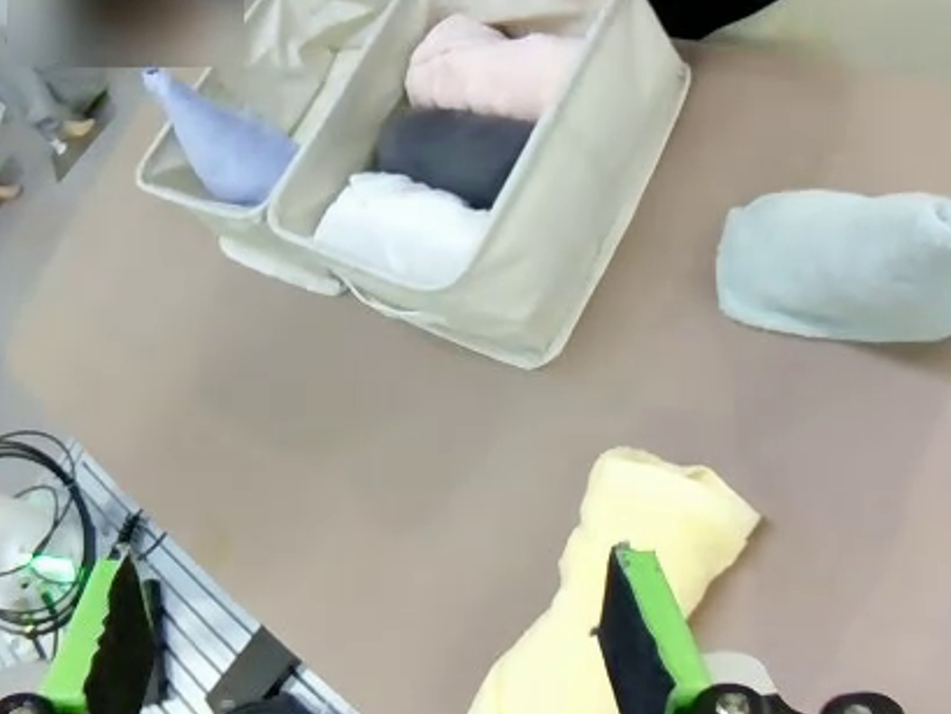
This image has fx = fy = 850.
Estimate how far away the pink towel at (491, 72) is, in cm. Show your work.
Real size ≈ 6.3 cm
Edges: (482, 113), (500, 33)
Size in pixels = √((500 - 482)² + (113 - 33)²) = 82 px
Depth = focal length × real size / size in pixels = 850 × 6.3 / 82 = 65.3 cm
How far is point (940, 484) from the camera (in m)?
0.419
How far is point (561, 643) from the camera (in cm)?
45.7
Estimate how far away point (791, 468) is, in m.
0.479
